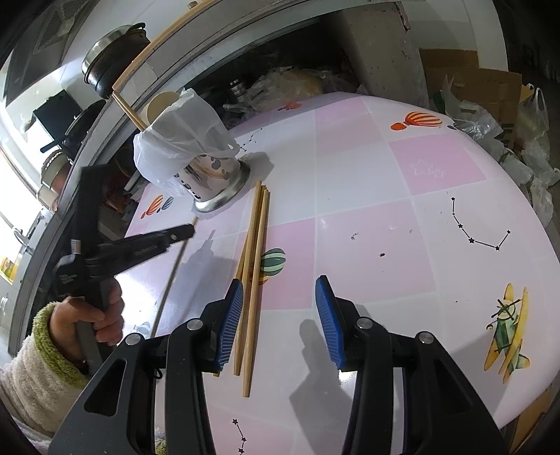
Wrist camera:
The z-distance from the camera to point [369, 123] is 27.2 cm.
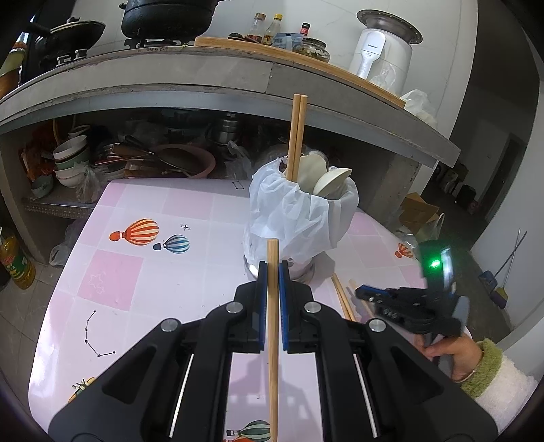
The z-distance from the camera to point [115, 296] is 21.1 cm.
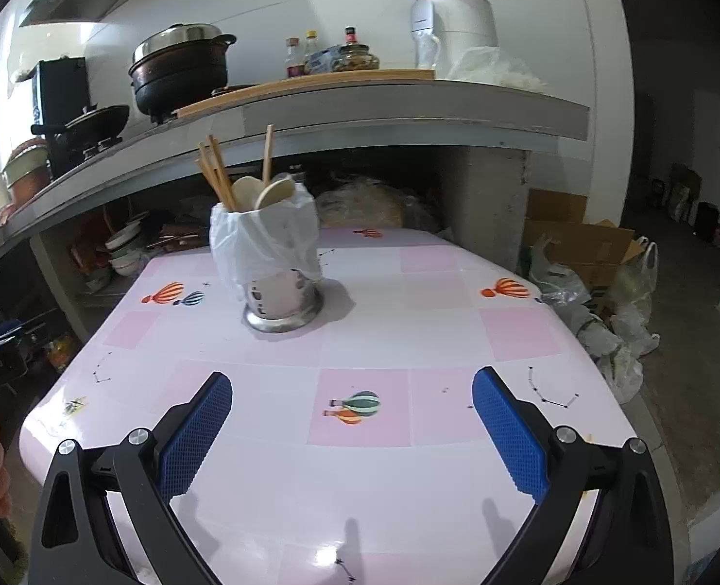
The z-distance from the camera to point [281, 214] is 30.3 cm.
